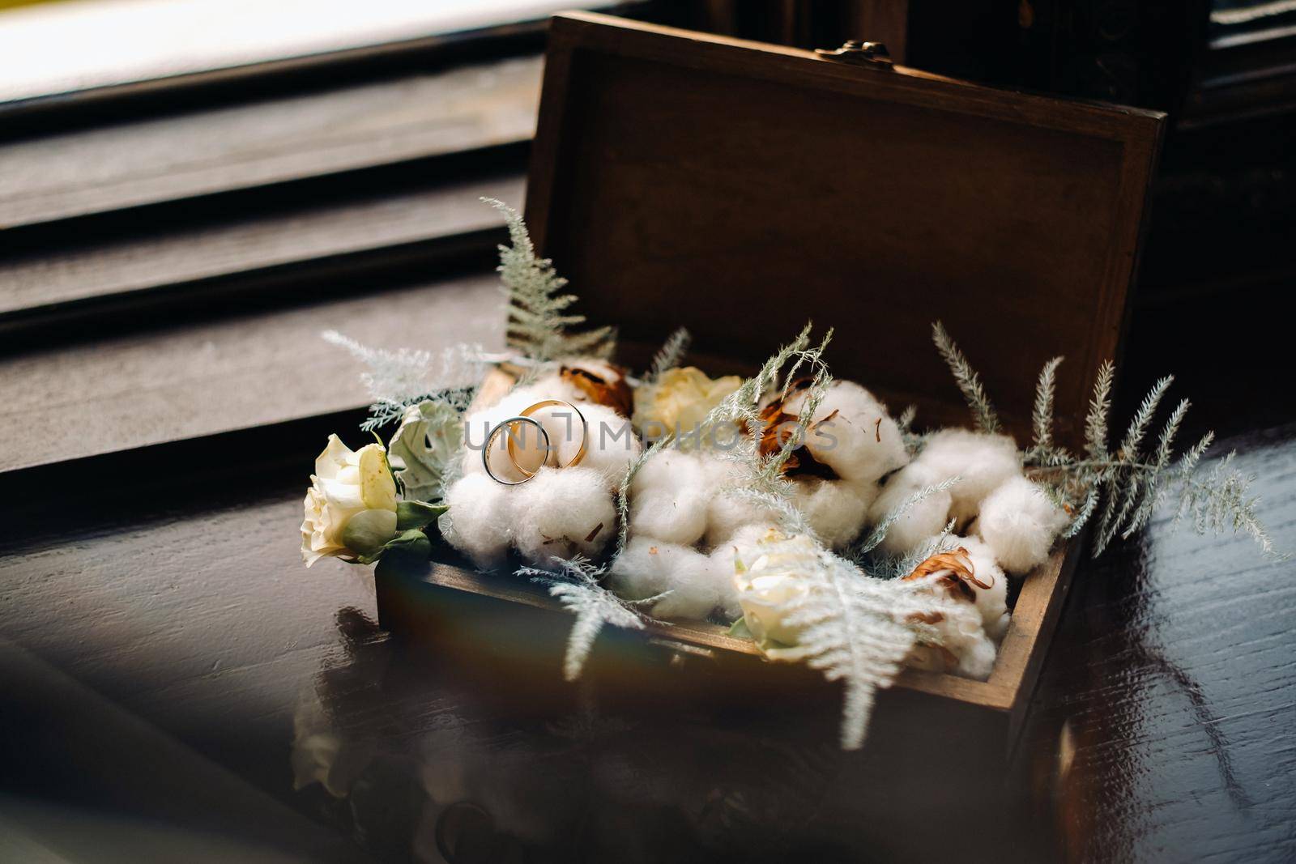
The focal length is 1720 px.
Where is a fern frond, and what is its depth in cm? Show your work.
Position in the image: (852, 632)
Opposite edges: (826, 550), (862, 744)
Size in the image = sqrt((862 - 826)^2 + (744 - 550)^2) = 197 px
True size: about 4.8 cm
Distance from the camera = focal length * true size / size in the image = 1720 * 4.8 / 197 = 41.9 cm
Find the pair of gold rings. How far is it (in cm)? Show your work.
Position in the image: (542, 436)
Opposite edges: (483, 460), (586, 421)
Size in the image = sqrt((586 - 483)^2 + (460 - 421)^2) = 110 px
True size: about 3.0 cm
Distance from the camera = focal length * true size / size in the image = 1720 * 3.0 / 110 = 46.9 cm
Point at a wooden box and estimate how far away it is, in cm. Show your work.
Position in the image: (826, 248)
Opposite edges: (379, 578), (1150, 176)
Size in the image = sqrt((1150 - 379)^2 + (578 - 176)^2) = 870 px
True size: about 26.6 cm
Distance from the camera = focal length * true size / size in the image = 1720 * 26.6 / 870 = 52.6 cm
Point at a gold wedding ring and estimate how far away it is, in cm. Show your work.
Position in the image: (547, 438)
Opposite edges: (509, 459), (585, 419)
Size in the image = sqrt((585 - 509)^2 + (459 - 419)^2) = 86 px
True size: about 2.3 cm
Distance from the camera = focal length * true size / size in the image = 1720 * 2.3 / 86 = 46.0 cm
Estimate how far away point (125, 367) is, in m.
0.584
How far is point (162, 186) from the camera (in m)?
0.647
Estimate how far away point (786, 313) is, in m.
0.546
